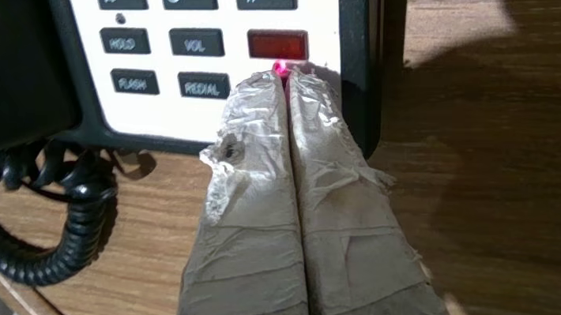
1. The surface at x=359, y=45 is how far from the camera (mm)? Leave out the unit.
112
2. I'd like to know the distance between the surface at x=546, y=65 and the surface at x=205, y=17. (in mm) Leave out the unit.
88
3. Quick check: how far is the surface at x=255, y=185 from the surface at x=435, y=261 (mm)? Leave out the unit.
103
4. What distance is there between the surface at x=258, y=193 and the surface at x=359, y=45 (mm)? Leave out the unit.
46
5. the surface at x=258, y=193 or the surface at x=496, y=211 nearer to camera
surface at x=258, y=193
